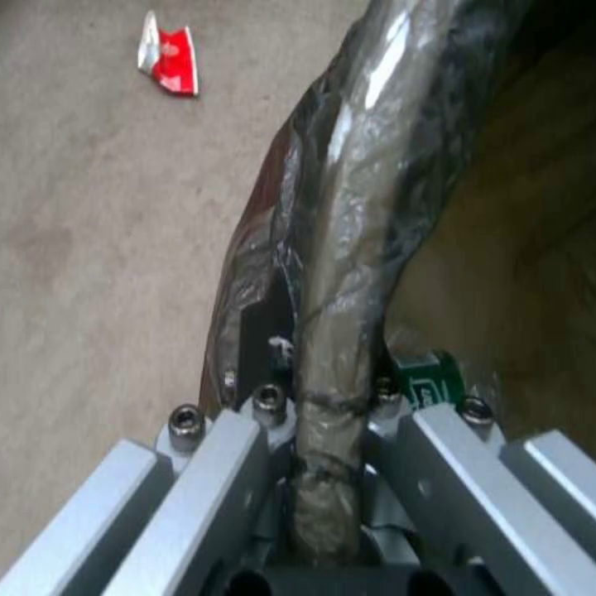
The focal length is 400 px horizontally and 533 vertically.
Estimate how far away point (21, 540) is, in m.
0.356
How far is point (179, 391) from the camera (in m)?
0.429
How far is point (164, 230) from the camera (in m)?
0.540
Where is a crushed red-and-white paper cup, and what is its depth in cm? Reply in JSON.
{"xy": [165, 55], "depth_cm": 70.4}
